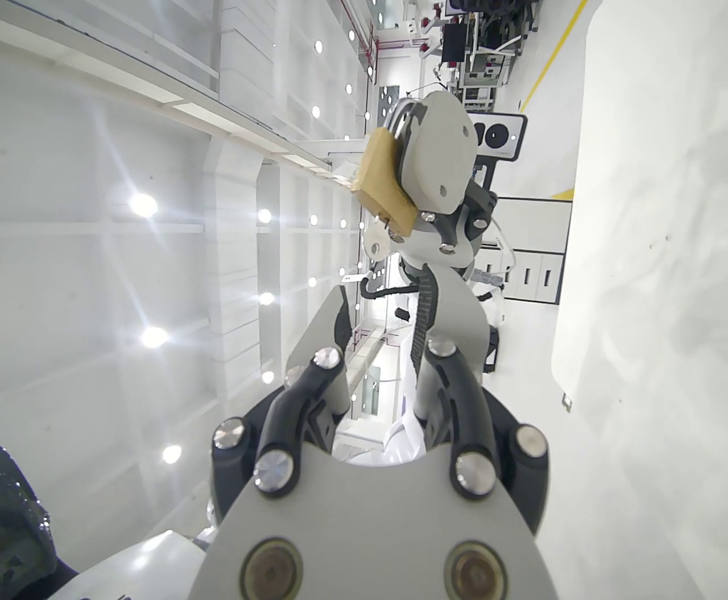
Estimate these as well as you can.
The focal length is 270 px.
The camera is separated from the surface at [509, 219] by 1.93 m.
The distance between the lens and the surface at [125, 232] is 2.38 m.
Going straight from the surface at [74, 251] to the surface at [126, 469] covers 2.20 m.
Looking at the surface at [575, 299] and the surface at [74, 251], the camera sits closer to the surface at [575, 299].
As the crow flies, the surface at [125, 232] to the surface at [575, 299] is 3.27 m.
The z-distance from the camera to the surface at [172, 483] is 2.93 m.
The image puts the surface at [204, 427] at a depth of 3.32 m.
From the viewpoint of this photo, the surface at [126, 469] is 2.48 m away.
